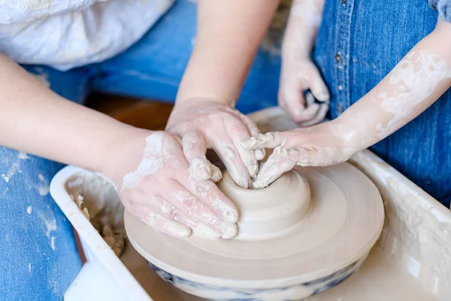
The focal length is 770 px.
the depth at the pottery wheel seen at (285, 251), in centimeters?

About 87.4 centimeters from the camera.

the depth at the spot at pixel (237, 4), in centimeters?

About 110.8 centimeters from the camera.

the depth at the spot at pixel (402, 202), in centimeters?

About 97.5 centimeters from the camera.

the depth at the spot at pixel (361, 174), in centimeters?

About 100.8 centimeters from the camera.

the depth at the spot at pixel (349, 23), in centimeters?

About 102.6 centimeters from the camera.

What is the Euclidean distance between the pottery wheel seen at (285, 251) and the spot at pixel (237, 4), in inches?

Best guess: 15.8 inches.

